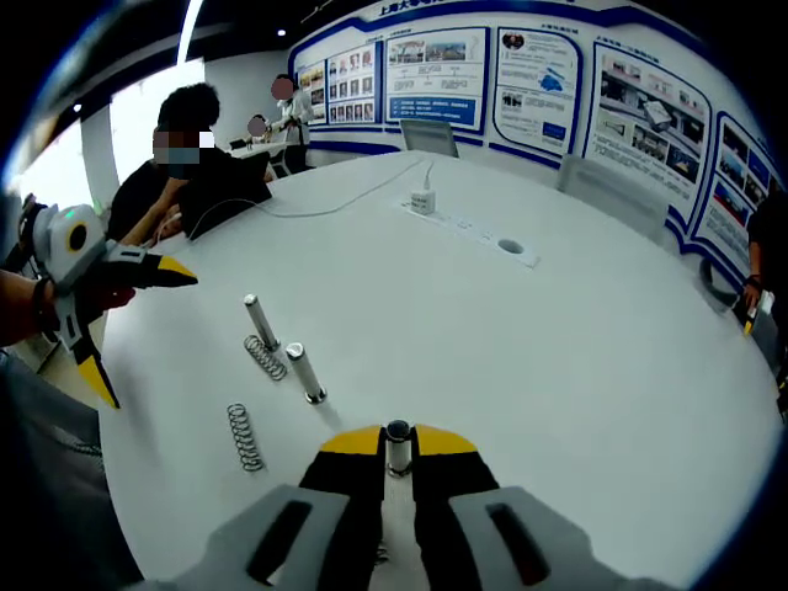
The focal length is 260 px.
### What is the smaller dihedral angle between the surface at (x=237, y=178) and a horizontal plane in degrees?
69

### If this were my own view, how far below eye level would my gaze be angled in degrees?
40

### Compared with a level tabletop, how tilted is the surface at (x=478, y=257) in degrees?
0

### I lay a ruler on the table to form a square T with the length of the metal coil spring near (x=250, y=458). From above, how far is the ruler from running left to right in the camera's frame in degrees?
33

